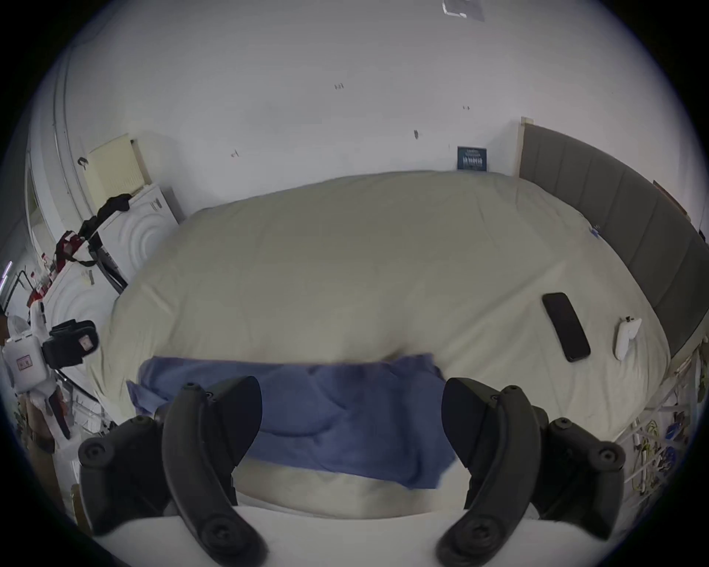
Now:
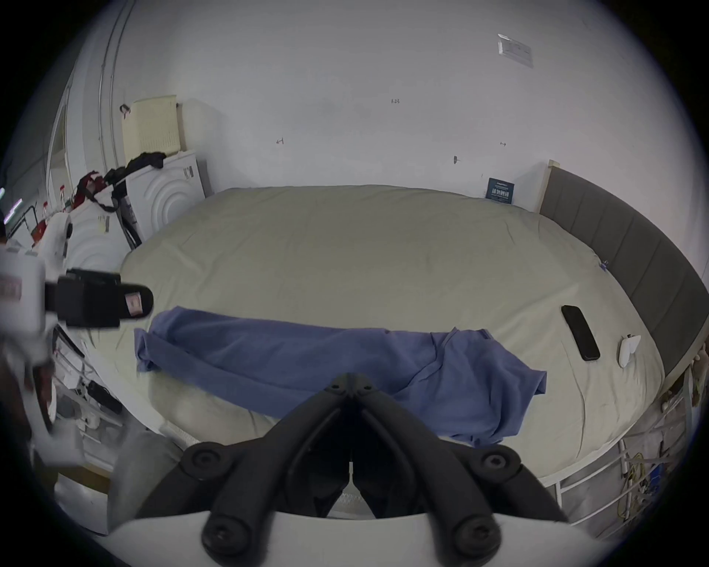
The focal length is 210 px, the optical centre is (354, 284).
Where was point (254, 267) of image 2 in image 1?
[212, 303]
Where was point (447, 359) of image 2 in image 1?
[365, 400]
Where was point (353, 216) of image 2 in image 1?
[305, 224]
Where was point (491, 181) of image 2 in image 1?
[460, 149]
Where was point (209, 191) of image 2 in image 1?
[181, 217]
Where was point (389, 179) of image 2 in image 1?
[350, 169]
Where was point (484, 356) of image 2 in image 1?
[406, 399]
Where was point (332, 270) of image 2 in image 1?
[277, 297]
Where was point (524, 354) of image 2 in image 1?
[486, 370]
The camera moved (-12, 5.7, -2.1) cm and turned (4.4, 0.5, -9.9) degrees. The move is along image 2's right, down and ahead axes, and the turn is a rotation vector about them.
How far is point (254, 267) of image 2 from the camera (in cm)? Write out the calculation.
In image 1: (212, 303)
Lens distortion: too large to triangulate
Depth ≈ 43.8 cm
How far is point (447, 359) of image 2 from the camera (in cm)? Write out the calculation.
In image 1: (365, 400)
Lens distortion: too large to triangulate
Depth ≈ 21.7 cm
